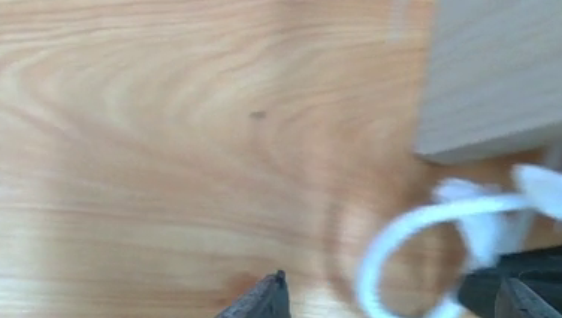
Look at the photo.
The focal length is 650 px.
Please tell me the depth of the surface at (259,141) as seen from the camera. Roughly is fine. Roughly 20 cm.
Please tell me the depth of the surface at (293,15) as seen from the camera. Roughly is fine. Roughly 21 cm.
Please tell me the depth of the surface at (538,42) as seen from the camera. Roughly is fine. Roughly 16 cm.
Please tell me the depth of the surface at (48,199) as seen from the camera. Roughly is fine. Roughly 18 cm.
